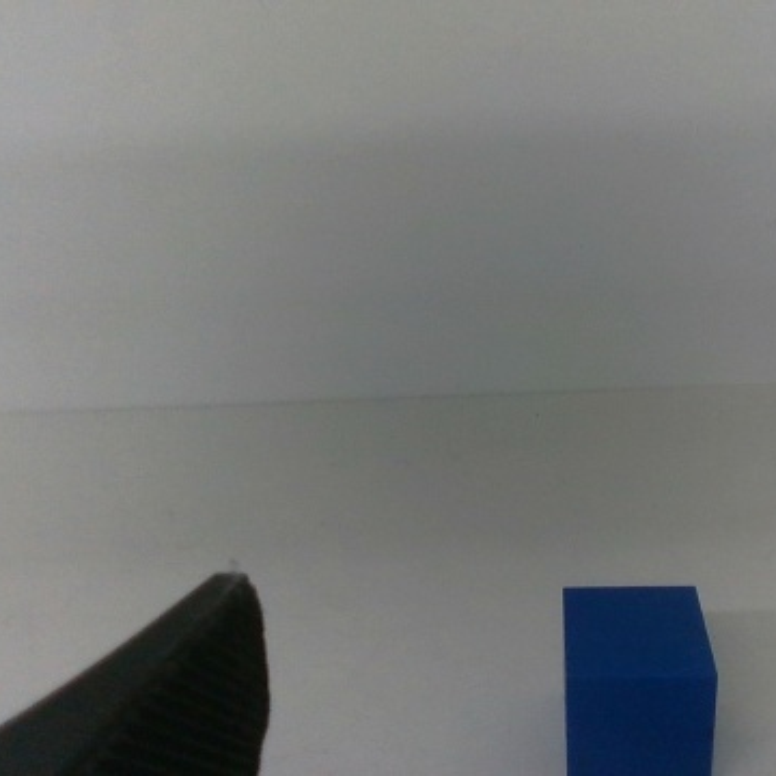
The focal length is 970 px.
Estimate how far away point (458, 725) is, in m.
0.376
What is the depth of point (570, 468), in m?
0.565
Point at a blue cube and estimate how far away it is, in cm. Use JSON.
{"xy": [641, 677], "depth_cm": 31.6}
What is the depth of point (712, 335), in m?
0.652
